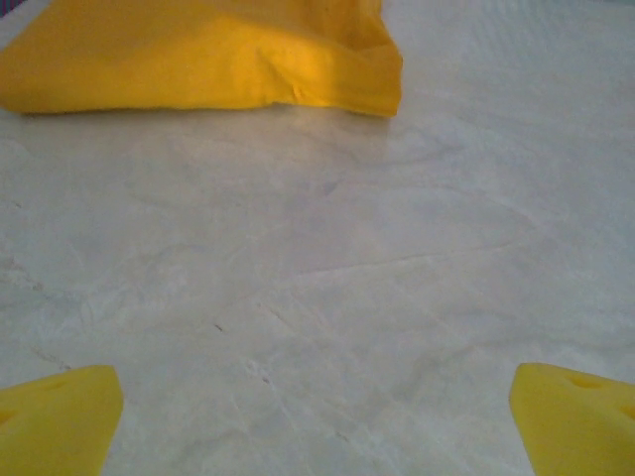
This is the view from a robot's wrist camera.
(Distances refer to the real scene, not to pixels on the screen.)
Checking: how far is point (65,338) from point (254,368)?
7.2 centimeters.
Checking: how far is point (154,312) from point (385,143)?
14.9 centimeters.
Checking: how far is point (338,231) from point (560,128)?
16.5 centimeters.
